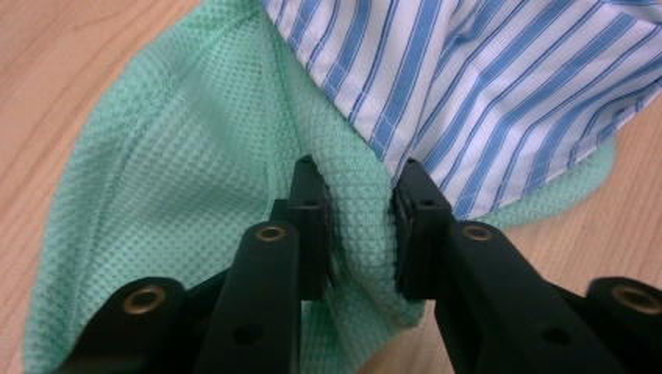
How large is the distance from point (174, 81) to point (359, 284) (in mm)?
81

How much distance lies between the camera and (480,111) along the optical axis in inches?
4.27

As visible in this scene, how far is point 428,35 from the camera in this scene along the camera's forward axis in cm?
10.1

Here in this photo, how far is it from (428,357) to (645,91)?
0.12 meters

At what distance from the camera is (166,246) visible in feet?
0.31

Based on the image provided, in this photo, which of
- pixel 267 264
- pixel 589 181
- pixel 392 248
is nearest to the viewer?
pixel 267 264

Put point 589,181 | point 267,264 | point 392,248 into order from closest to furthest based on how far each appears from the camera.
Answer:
point 267,264, point 392,248, point 589,181

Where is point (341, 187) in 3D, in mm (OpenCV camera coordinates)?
(3, 0, 89)

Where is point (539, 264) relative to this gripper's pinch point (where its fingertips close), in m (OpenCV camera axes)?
(0.060, 0.024, 0.001)

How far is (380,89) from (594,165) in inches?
2.97

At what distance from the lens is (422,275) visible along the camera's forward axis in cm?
8.1

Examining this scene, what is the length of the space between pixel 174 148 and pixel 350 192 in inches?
2.05

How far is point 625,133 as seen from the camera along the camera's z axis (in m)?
0.13

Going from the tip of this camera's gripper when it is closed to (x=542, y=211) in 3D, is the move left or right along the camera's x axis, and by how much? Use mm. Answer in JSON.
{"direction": "right", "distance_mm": 55}

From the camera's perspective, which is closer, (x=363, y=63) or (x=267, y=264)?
(x=267, y=264)

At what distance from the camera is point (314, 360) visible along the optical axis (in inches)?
3.57

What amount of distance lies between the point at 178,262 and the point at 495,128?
104mm

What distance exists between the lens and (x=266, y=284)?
6.0 centimetres

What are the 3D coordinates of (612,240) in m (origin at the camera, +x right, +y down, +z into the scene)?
(0.097, 0.018, 0.116)

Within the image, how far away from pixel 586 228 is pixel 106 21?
189 millimetres

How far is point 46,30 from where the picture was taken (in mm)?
124

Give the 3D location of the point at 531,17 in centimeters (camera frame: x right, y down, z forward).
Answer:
(6.5, -5.5, 10.8)

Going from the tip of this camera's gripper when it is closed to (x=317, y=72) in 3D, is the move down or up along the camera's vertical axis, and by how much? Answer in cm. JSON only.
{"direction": "up", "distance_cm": 3.4}

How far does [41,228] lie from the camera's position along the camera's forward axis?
106mm

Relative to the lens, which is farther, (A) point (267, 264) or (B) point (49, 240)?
(B) point (49, 240)

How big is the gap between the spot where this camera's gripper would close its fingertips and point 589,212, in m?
0.08
